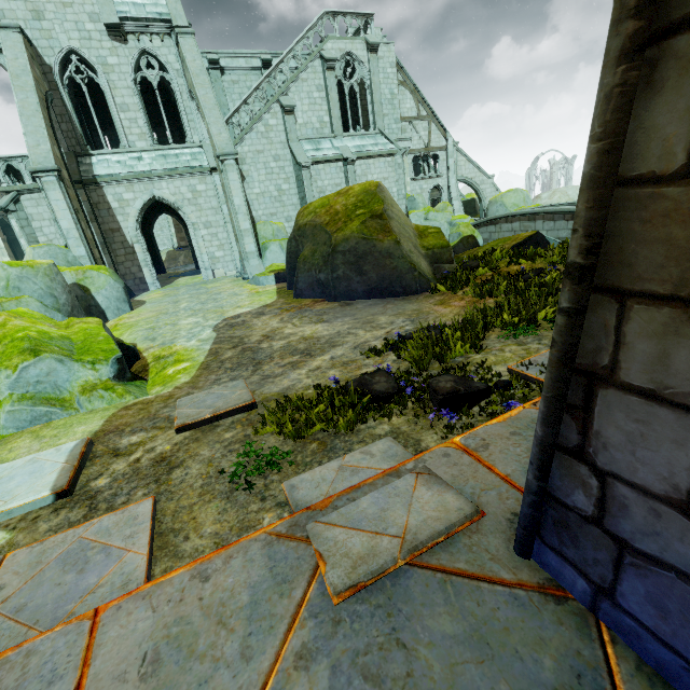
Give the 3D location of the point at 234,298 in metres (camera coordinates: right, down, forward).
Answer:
(-4.31, -1.83, 13.47)

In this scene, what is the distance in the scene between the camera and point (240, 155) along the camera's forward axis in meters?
20.9

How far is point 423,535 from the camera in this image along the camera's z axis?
2182 mm

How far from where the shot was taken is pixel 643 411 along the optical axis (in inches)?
48.7

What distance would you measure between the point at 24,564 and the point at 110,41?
916 inches

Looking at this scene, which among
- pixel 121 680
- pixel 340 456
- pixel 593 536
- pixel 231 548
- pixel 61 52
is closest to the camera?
pixel 593 536

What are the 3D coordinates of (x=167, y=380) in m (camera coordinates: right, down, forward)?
(-3.48, 0.69, 6.77)

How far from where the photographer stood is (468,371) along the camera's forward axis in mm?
4336

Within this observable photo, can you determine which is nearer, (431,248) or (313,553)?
(313,553)

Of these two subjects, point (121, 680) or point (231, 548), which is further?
point (231, 548)

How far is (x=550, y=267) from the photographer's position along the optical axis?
8172 millimetres

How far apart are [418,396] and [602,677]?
9.18 feet

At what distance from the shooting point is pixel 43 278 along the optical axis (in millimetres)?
10727

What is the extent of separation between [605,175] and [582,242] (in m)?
0.21

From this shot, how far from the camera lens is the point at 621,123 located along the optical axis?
40.6 inches

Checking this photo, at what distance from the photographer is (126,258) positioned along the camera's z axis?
18688mm

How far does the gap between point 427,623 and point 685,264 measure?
191cm

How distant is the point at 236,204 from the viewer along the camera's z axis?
647 inches

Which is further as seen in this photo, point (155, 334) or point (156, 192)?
point (156, 192)

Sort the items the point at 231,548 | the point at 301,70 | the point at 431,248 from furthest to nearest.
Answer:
the point at 301,70
the point at 431,248
the point at 231,548

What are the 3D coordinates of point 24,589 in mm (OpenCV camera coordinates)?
(-2299, 1750, 2473)

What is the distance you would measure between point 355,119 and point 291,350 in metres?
25.2

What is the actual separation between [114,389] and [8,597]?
13.1ft
